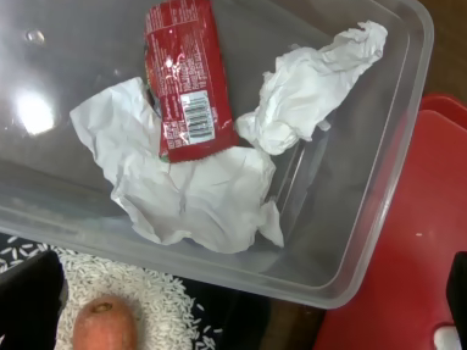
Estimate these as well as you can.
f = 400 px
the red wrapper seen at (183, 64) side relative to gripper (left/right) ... left
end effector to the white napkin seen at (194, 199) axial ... 6 inches
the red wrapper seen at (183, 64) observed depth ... 10 inches
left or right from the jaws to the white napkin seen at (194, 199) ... left
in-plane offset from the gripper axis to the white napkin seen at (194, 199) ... 2 inches to the left, then 3 inches down
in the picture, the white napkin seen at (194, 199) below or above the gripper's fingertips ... above
